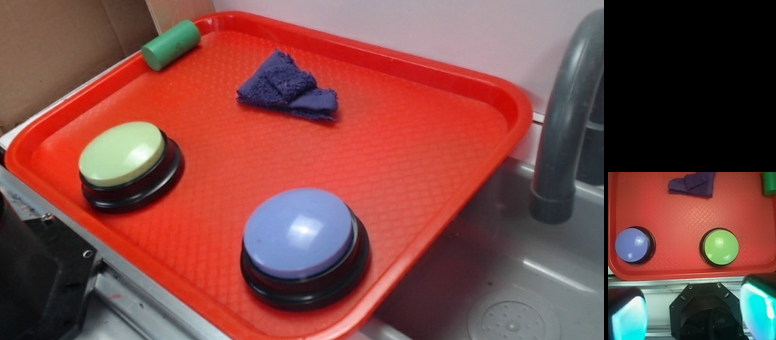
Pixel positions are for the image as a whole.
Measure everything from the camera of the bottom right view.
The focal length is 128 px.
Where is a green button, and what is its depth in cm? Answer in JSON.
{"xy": [721, 247], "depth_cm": 26.4}
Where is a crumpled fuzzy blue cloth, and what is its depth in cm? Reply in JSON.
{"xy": [693, 185], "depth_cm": 28.3}
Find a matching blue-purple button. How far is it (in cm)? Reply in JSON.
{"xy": [633, 244], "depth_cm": 26.2}
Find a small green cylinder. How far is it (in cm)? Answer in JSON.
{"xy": [769, 180], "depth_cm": 28.3}
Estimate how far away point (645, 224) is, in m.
0.298
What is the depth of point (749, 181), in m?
0.305
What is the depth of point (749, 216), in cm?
30.1
